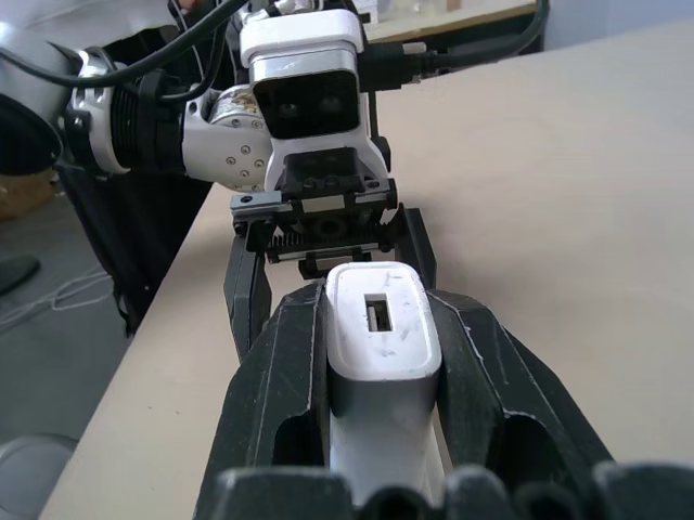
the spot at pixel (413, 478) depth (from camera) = 9.4 centimetres
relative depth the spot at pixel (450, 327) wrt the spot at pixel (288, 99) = -8.5 centimetres
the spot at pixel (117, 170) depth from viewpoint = 27.1 centimetres
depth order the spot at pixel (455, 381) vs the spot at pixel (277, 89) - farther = The spot at pixel (277, 89)
